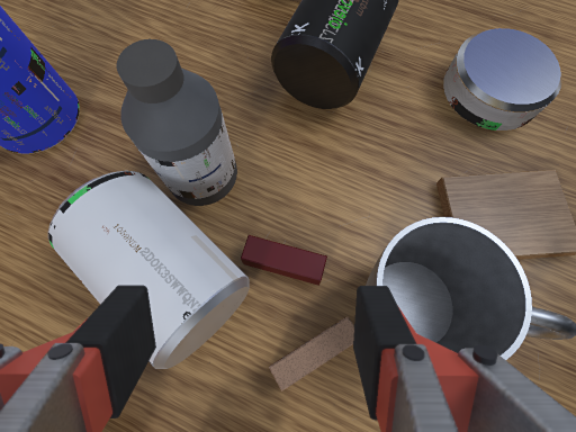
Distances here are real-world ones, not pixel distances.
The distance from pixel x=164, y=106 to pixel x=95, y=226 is 7.8 cm.
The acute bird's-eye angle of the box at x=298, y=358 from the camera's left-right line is 31°.
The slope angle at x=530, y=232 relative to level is 0°.
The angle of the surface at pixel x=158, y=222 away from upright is 54°.
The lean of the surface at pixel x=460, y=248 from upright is 5°.
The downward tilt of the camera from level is 70°.
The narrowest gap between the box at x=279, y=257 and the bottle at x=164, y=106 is 4.4 cm.
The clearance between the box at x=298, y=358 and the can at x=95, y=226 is 4.2 cm.
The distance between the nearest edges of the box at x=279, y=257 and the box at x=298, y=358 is 2.9 cm.
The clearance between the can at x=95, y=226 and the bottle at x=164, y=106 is 0.6 cm.
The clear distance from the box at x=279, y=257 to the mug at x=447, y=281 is 3.0 cm.
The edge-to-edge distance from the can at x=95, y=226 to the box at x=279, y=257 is 0.9 cm.
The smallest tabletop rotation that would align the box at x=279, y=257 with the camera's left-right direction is 16°.
